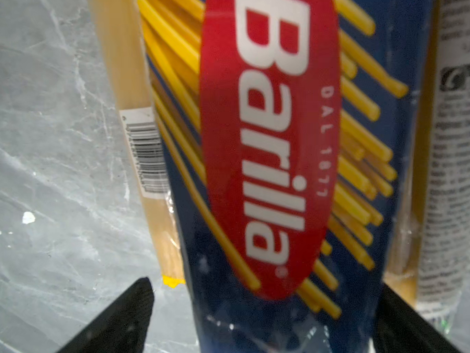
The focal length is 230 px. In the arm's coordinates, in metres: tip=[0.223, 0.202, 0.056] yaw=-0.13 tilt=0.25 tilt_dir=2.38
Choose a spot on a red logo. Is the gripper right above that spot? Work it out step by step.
Red logo: pixel (270, 57)
Spot straight below the gripper: (254, 289)
Error right in the image ≈ 0.008 m
Error up in the image ≈ 0.081 m
Image right, in the arm's axes = (cos(yaw), sin(yaw)) = (cos(-0.13), sin(-0.13)) = (0.992, -0.130)
Image up, in the arm's axes = (-sin(yaw), cos(yaw)) = (0.130, 0.992)
Move = error right · image right + error up · image up = 0.008 · (0.992, -0.130) + 0.081 · (0.130, 0.992) = (0.018, 0.079) m
Target = tip + move = (0.223, 0.202) + (0.018, 0.079) = (0.241, 0.281) m
Distance to move = √(0.018² + 0.079²) = 0.081 m
Lined up (within 0.02 m)? 0.081 ≥ 0.02, so no
